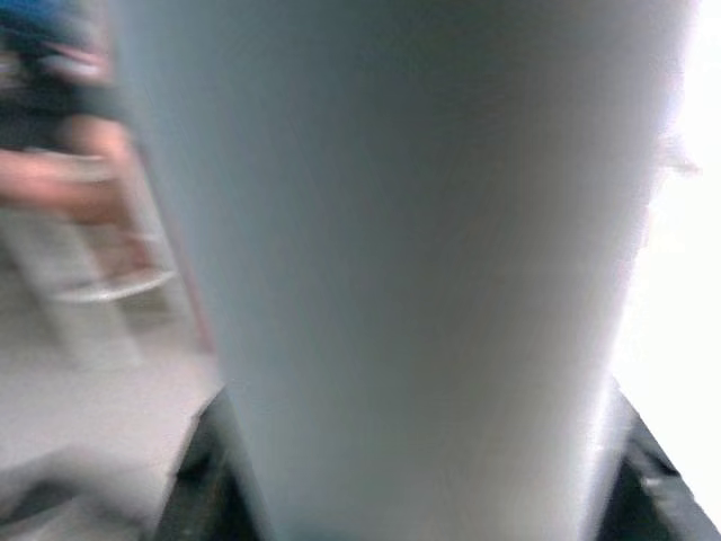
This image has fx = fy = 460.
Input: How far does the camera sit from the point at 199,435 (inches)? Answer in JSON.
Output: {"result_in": 2.6}
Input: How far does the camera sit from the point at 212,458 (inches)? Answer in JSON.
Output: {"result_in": 2.5}
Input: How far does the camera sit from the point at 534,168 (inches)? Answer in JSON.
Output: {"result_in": 1.7}
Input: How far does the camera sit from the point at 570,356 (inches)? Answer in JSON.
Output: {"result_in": 2.1}
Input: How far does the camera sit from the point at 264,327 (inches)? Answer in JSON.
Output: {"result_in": 2.2}
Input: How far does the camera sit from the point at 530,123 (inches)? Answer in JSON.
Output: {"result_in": 1.6}
